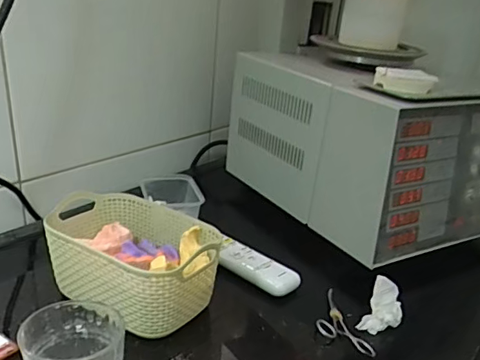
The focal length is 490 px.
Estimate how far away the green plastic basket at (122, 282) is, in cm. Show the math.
Edge pixels: (45, 238), (222, 238)
Physical size ≈ 18.6 cm
Apparent size = 222 - 45 = 177 px
Distance from the camera = focal length · physical size / apparent size = 490 · 18.6 / 177 = 51.5 cm
